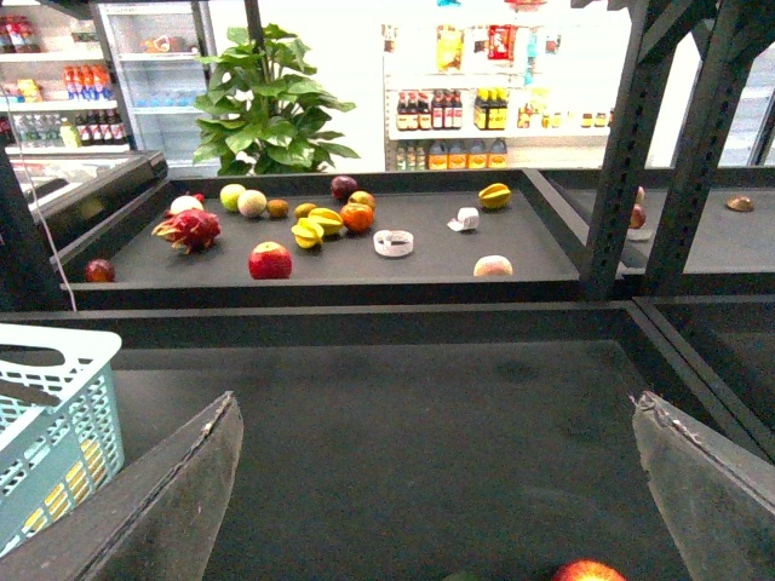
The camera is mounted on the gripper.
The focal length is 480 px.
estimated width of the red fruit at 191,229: 0.137 m.
